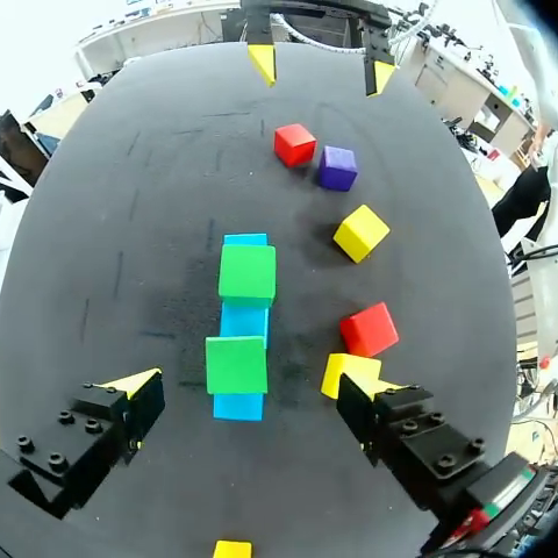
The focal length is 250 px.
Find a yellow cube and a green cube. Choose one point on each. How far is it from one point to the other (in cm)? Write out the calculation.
Yellow cube: at (360, 231), depth ≈ 16.9 cm
Green cube: at (236, 359), depth ≈ 12.0 cm
Difference across the image ≈ 12.0 cm
Depth difference = 16.9 − 12.0 = 4.9 cm
Straight-line distance = √(difference across the image² + depth difference²) = √(12.0² + 4.9²) = 13.0 cm
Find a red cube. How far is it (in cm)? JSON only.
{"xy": [369, 331], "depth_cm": 14.9}
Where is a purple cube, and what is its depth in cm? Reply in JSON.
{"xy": [337, 173], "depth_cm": 19.5}
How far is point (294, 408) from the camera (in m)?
0.16
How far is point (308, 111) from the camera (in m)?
0.26
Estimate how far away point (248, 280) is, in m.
0.13
